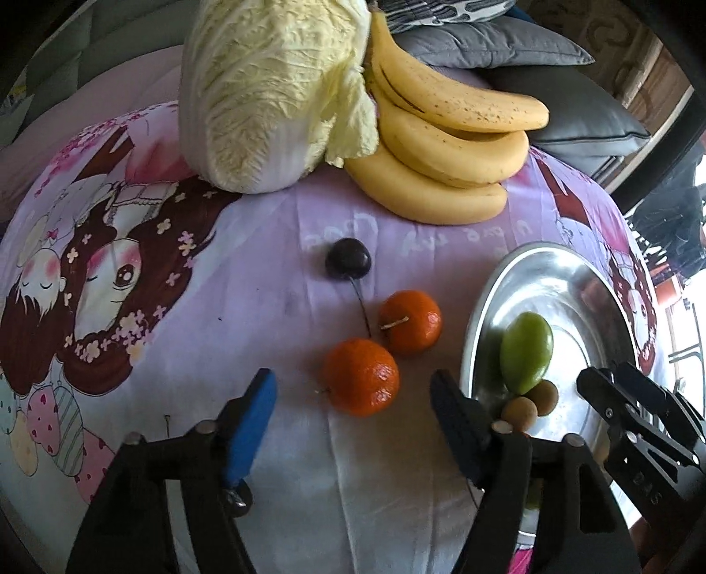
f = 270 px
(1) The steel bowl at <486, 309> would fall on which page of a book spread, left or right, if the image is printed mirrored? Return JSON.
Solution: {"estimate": "left"}
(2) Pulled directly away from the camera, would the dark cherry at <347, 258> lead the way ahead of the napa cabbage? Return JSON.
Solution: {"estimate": "yes"}
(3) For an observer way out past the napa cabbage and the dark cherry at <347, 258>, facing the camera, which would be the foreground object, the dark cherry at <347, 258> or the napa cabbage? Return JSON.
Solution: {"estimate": "the dark cherry"}
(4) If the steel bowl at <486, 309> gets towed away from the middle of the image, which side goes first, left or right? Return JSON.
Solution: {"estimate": "right"}
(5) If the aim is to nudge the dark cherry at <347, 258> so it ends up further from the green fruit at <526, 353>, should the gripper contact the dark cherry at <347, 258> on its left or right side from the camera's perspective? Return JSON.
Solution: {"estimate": "right"}
